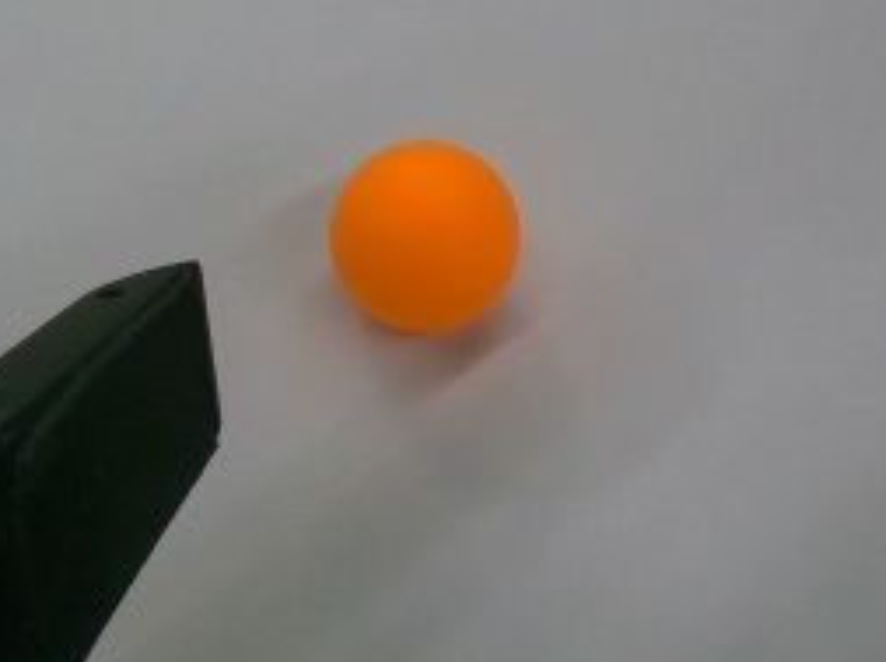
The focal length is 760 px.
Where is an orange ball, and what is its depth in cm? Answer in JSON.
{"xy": [428, 232], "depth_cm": 14.9}
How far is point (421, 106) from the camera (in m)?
0.211
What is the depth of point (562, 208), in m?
0.199
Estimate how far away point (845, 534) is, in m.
0.163
